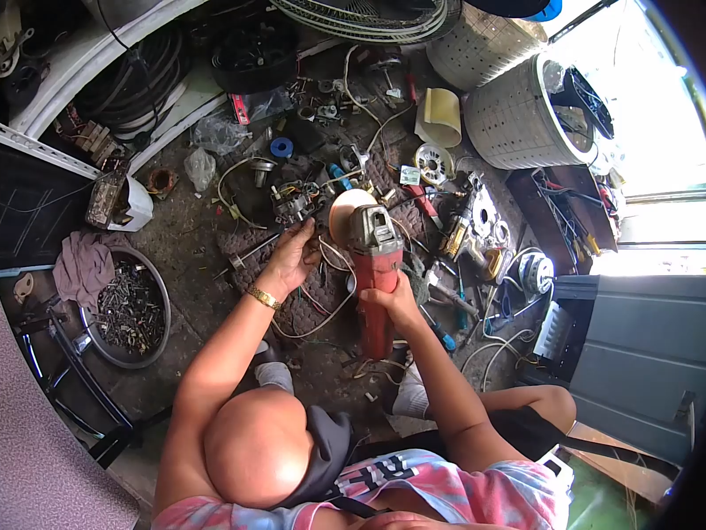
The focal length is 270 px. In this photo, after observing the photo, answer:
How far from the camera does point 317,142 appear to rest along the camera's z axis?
58.8 centimetres

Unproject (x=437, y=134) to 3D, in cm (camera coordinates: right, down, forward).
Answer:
(24.9, -36.4, 68.7)

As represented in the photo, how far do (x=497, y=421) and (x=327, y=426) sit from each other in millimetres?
294

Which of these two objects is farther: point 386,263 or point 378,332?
point 378,332

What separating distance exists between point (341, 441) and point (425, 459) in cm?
10.5

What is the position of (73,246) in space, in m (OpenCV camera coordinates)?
(-0.669, -0.049, 0.396)

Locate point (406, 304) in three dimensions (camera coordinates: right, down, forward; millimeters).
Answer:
(81, 59, 407)

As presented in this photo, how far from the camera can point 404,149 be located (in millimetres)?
690

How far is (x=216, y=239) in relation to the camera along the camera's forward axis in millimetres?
589

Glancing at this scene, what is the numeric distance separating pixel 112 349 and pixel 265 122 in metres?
0.719

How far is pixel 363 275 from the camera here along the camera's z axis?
1.337 ft

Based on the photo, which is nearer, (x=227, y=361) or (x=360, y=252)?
(x=227, y=361)

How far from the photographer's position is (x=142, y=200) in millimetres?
469

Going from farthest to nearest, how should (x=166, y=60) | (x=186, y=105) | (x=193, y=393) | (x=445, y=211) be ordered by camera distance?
(x=445, y=211) > (x=186, y=105) > (x=166, y=60) > (x=193, y=393)

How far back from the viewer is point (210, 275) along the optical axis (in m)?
0.588

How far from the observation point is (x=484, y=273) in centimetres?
69.7

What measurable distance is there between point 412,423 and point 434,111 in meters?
0.865

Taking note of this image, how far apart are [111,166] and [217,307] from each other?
0.427 m

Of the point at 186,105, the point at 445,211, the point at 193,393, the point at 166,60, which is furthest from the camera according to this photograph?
the point at 445,211

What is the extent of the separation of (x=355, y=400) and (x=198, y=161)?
73.9cm

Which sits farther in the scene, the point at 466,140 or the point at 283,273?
the point at 466,140

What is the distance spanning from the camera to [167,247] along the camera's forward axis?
56.0 cm

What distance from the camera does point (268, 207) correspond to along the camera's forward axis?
0.588 metres
